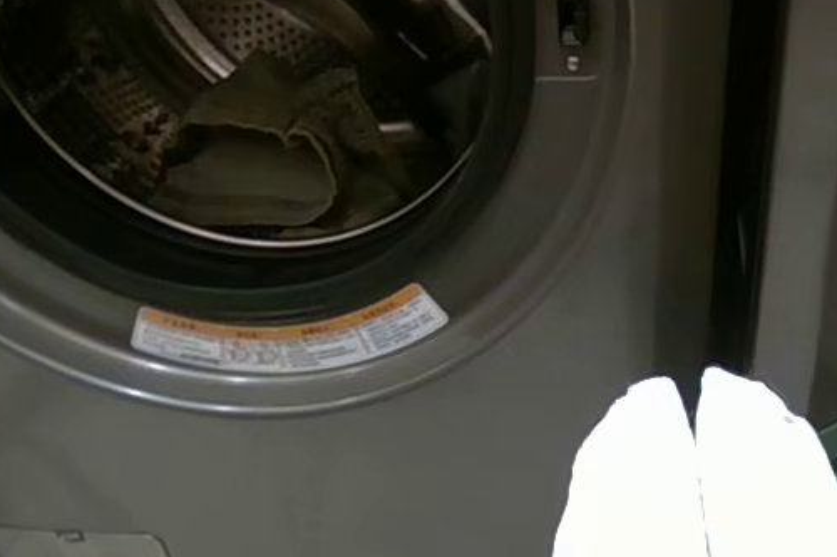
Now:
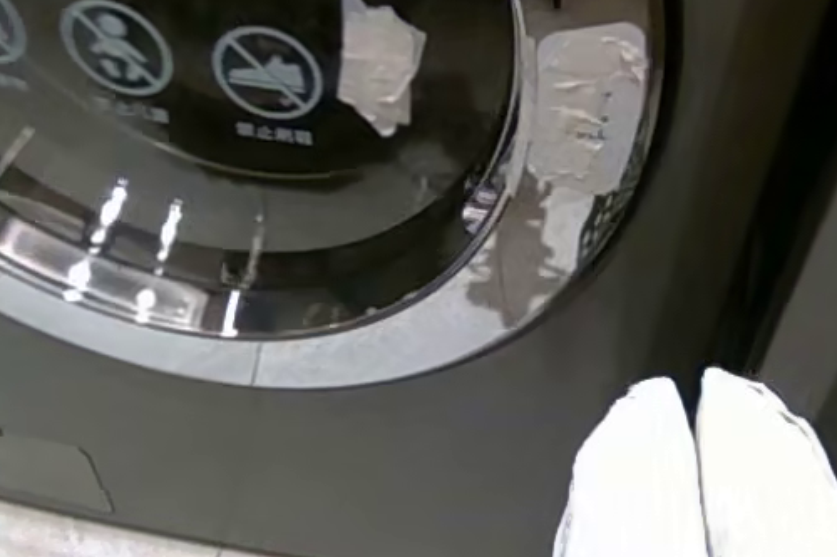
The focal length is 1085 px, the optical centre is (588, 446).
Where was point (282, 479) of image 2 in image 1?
[345, 531]
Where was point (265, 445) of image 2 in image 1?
[326, 491]
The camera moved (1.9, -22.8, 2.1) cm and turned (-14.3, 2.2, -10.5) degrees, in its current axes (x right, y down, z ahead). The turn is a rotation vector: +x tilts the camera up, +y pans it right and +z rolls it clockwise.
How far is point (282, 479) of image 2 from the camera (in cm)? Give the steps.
Match in image 1: (345, 531)
Lens distortion: small
Without the rotation = (345, 531) rotated by (14.3, -2.2, 10.5) degrees = (310, 208)
Disparity in y = 208 - 479 = -271 px
Pixels from centre = 208 - 446 = -238 px
Depth = (focal length * move down - pixels from centre * move ahead) / disparity = (1085 * (-22.8) - (-238) * 2.1) / (-271) = (-24738 - (-499.8)) / (-271) = -24238.2 / (-271) = 89.4 cm
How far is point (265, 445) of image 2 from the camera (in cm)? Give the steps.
Match in image 1: (326, 491)
Lens distortion: small
Without the rotation = (326, 491) rotated by (14.3, -2.2, 10.5) degrees = (295, 162)
Disparity in y = 162 - 445 = -283 px
Pixels from centre = 162 - 446 = -284 px
Depth = (focal length * move down - pixels from centre * move ahead) / disparity = (1085 * (-22.8) - (-284) * 2.1) / (-283) = (-24738 - (-596.4)) / (-283) = -24141.6 / (-283) = 85.3 cm
